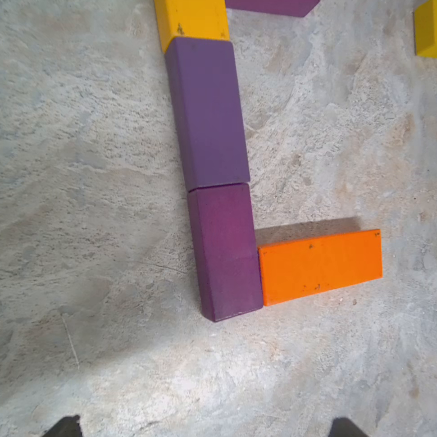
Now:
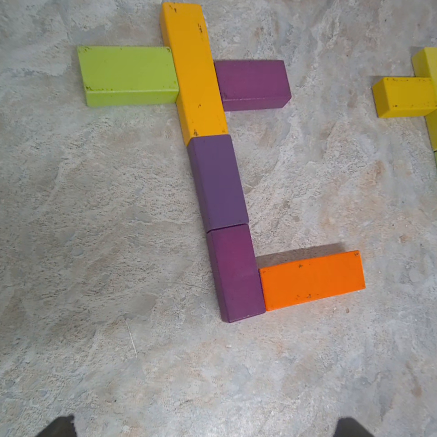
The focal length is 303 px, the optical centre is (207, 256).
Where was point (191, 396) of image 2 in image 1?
[156, 416]
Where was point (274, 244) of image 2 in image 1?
[277, 214]
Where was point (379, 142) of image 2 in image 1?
[412, 88]
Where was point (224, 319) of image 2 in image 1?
[206, 315]
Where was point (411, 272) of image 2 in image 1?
[426, 257]
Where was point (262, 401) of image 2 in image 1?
[248, 415]
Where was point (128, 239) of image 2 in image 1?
[67, 193]
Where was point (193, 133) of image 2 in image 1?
[176, 29]
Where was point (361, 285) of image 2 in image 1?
[378, 274]
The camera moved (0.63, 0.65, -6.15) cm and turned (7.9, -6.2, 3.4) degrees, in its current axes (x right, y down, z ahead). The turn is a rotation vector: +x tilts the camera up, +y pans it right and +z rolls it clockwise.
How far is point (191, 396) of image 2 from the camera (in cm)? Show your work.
Match in image 1: (156, 416)
Lens distortion: small, but non-square pixels can throw off triangulation
Depth by eye ≈ 19.5 cm
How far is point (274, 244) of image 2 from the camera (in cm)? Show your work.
Match in image 1: (277, 214)
Lens distortion: small
With the camera's turn undone = (277, 214) rotated by (-7.9, 6.2, -3.4) degrees = (310, 250)
Parallax in x = 310 - 274 = 36 px
Pixels from centre = 310 - 207 = 103 px
Depth = (focal length * move right - pixels from centre * move ahead) / parallax = (303 * 0.63 - 103 * (-6.15)) / 36 = (190.89 - (-633.45)) / 36 = 824.34 / 36 = 22.9 cm
